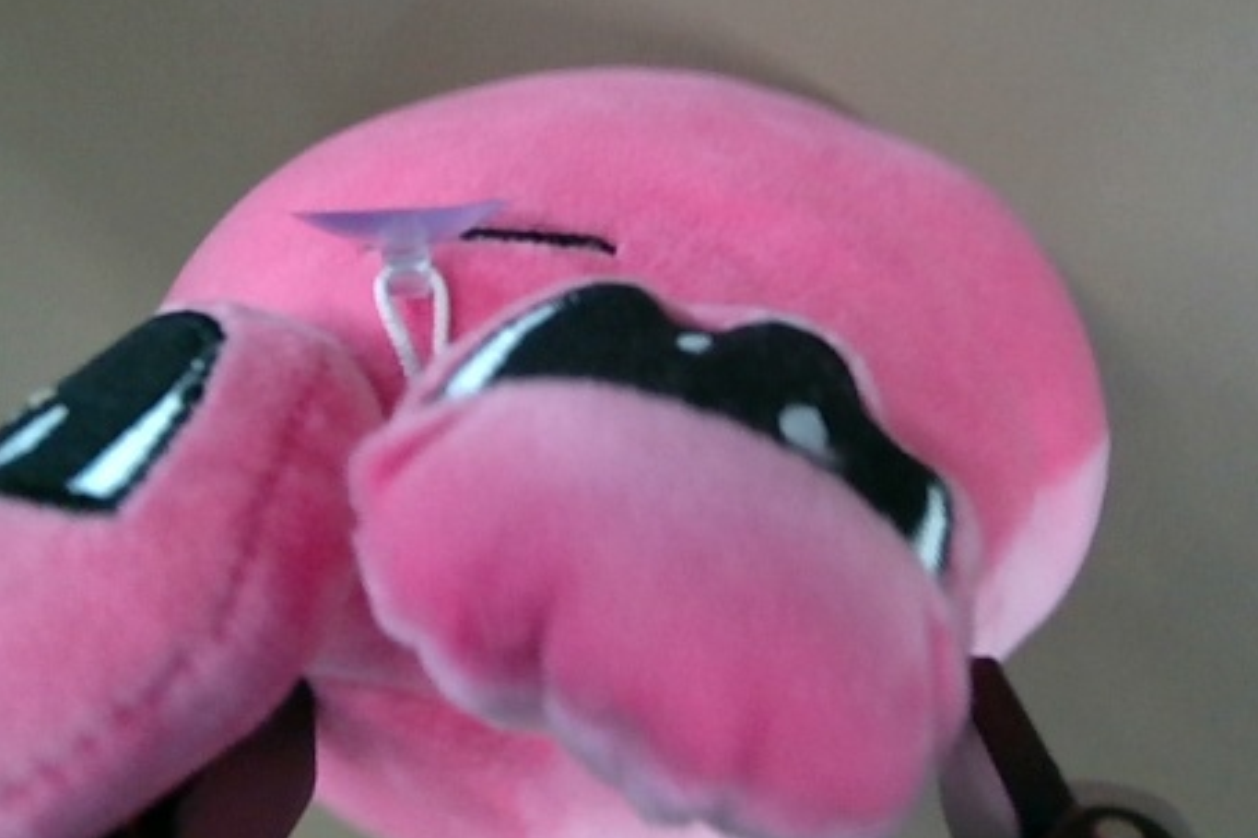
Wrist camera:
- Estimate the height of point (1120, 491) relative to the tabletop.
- 0.000 m
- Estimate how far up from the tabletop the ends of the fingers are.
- 0.122 m
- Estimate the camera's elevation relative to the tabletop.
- 0.255 m
